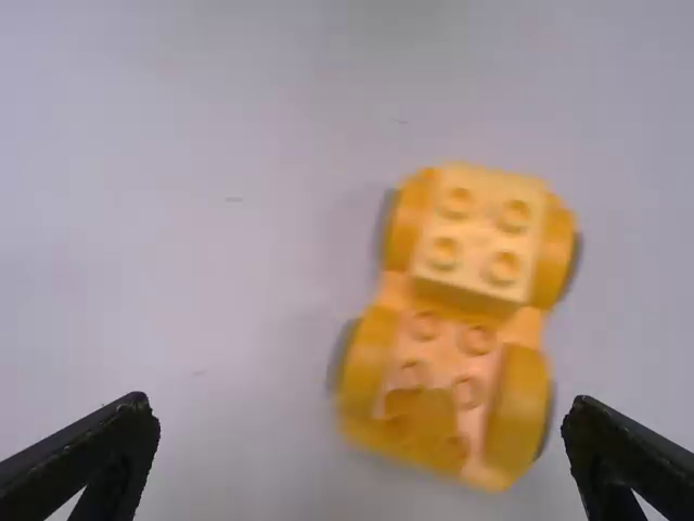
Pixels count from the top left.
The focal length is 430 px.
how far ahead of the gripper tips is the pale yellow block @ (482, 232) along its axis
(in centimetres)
4.3
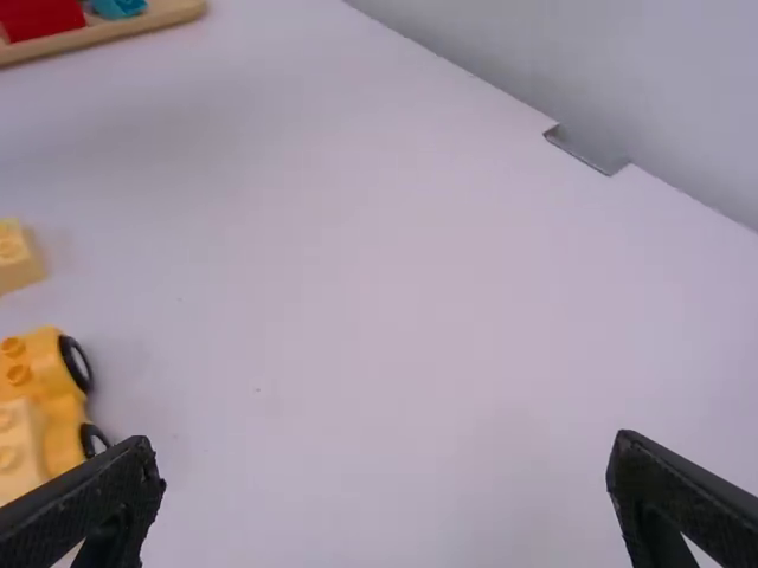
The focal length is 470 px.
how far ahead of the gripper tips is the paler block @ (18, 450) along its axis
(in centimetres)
5.0
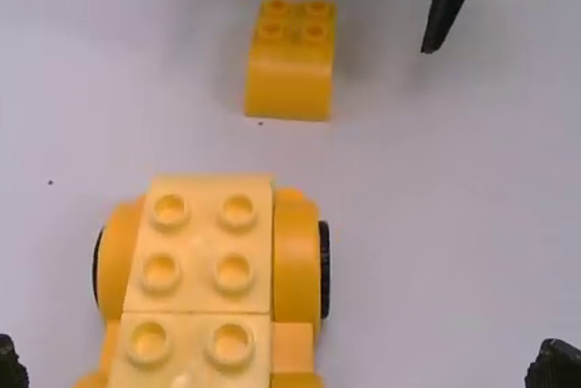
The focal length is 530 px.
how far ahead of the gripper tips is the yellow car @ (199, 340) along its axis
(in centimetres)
1.2
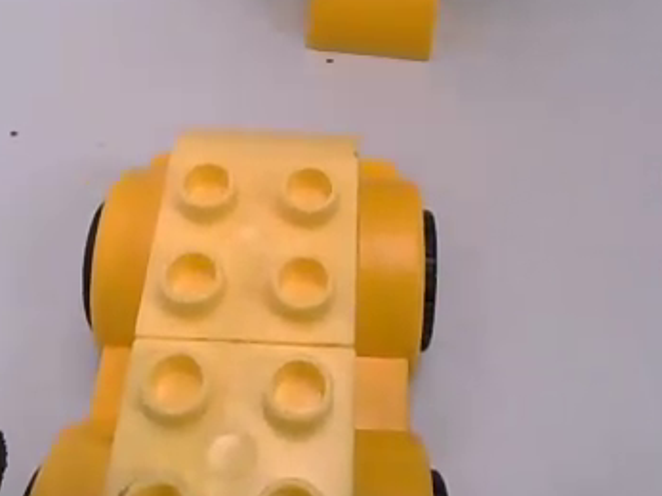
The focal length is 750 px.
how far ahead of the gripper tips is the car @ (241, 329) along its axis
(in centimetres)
1.6
